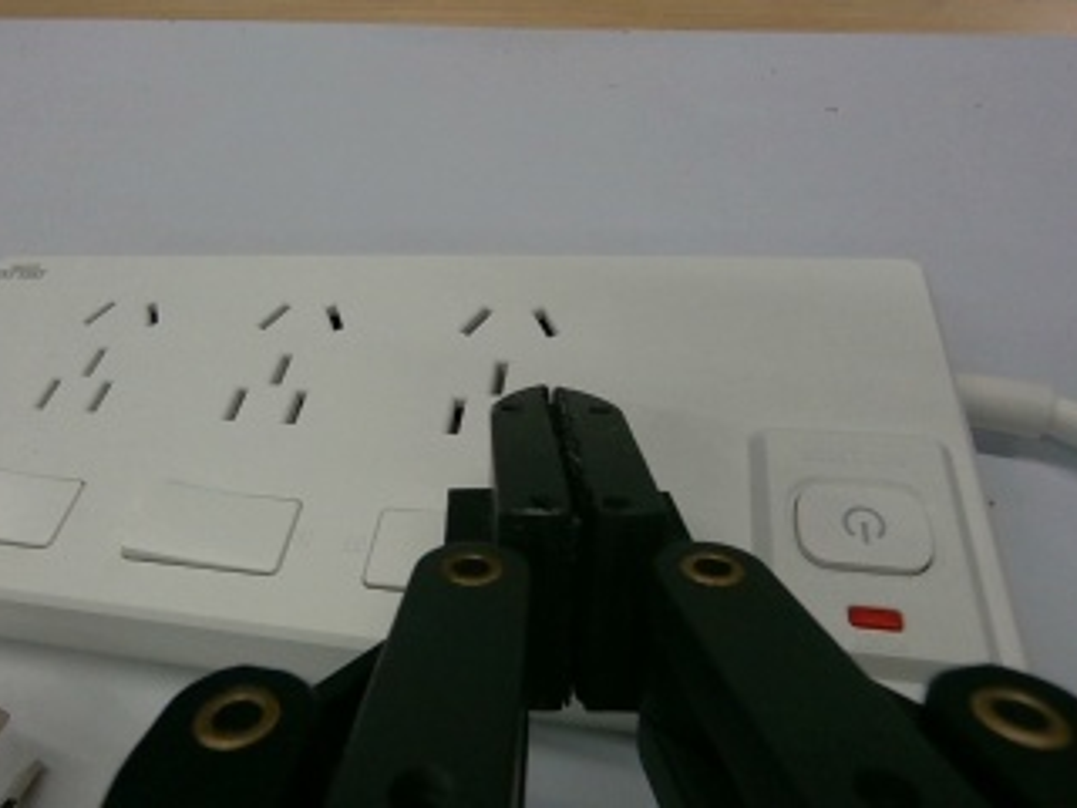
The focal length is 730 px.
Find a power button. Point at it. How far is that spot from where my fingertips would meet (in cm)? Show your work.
Where the fingertips would meet: pixel (544, 446), depth ~ 11.2 cm
Power button: pixel (863, 520), depth ~ 10.5 cm
Forward = object depth - fingertip depth = 10.5 - 11.2 = -0.7 cm
Right of the fingertips ~ 4.5 cm
Down from the fingertips ~ 1.0 cm
Straight-line distance = sqrt(forward**2 + right**2 + down**2) = sqrt((-0.7)**2 + 4.5**2 + 1.0**2) = 4.7 cm
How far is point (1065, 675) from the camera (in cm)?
11.3
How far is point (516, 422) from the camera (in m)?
0.095
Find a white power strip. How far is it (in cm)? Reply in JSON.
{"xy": [143, 479], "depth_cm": 13.2}
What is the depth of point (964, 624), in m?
0.096
